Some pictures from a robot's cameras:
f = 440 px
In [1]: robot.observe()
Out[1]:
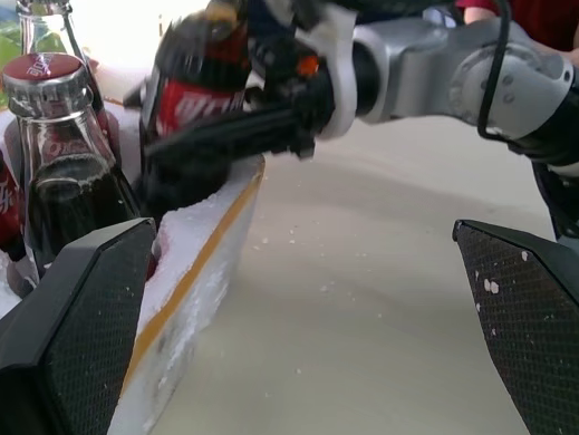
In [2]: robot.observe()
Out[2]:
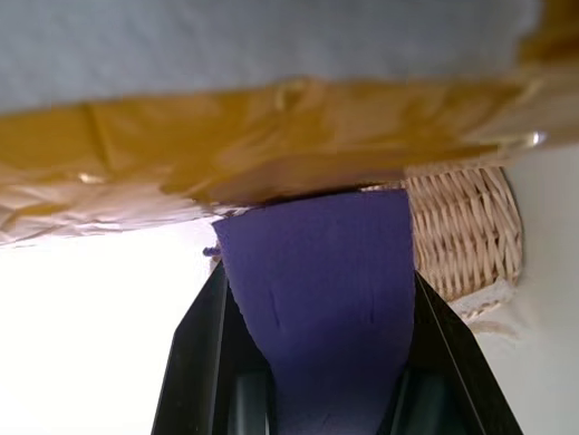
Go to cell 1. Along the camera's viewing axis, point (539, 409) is 75 mm out.
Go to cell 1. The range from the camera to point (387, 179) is 457 mm.
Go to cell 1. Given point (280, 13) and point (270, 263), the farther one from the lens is point (270, 263).
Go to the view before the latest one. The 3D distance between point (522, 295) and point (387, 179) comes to 386 mm.
